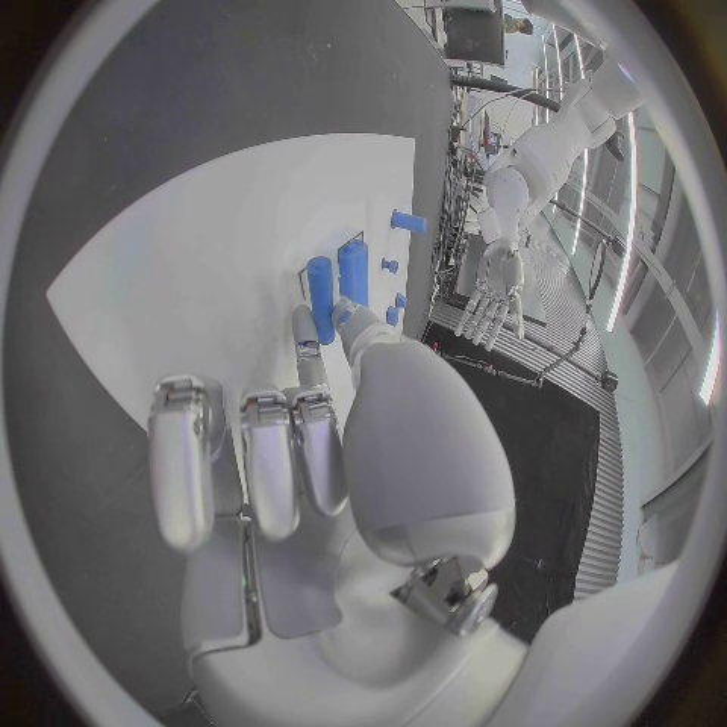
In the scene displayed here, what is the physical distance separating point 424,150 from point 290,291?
1.227 feet

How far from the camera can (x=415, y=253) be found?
42.0 cm

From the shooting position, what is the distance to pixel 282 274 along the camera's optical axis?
129 millimetres

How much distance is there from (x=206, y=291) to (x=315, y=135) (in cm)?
11.4

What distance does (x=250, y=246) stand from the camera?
101 millimetres

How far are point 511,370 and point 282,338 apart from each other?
1214mm

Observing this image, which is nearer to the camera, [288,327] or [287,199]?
[287,199]

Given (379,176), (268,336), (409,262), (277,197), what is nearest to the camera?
(277,197)

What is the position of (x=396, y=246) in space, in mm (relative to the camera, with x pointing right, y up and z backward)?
(58, 139, -281)

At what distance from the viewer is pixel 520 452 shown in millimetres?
821

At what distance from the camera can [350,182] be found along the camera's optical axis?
15.6 cm

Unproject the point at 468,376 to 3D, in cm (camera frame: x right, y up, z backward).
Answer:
(62.1, -5.9, -103.9)

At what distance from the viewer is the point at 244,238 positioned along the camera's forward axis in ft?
0.32

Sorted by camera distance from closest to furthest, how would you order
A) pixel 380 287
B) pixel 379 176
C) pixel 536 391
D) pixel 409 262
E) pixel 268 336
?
pixel 268 336 < pixel 379 176 < pixel 380 287 < pixel 409 262 < pixel 536 391

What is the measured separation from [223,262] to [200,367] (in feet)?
0.16

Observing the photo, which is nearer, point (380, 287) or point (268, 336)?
point (268, 336)

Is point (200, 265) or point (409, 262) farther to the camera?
point (409, 262)

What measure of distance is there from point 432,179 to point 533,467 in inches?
44.91

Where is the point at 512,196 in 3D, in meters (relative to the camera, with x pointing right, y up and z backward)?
(0.278, 0.239, -0.255)

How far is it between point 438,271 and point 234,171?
0.78m

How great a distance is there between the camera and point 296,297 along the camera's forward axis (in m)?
0.15

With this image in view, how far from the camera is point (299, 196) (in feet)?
0.39

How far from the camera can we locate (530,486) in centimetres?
74.1
